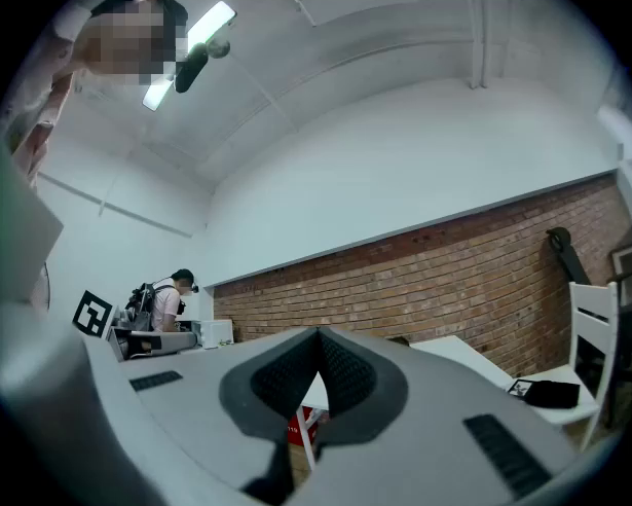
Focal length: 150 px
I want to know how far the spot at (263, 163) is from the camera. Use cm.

The spot at (263, 163) sits about 181.9 cm away.

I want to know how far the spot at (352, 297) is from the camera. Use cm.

The spot at (352, 297) sits about 100.9 cm away.

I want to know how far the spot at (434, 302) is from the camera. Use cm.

The spot at (434, 302) sits about 75.6 cm away.

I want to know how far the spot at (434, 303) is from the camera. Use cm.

The spot at (434, 303) sits about 75.4 cm away.

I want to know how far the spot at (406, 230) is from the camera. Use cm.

The spot at (406, 230) sits about 86.5 cm away.

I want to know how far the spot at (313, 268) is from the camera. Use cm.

The spot at (313, 268) sits about 121.5 cm away.

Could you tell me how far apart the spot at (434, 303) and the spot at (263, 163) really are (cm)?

Approximately 229.3 cm.

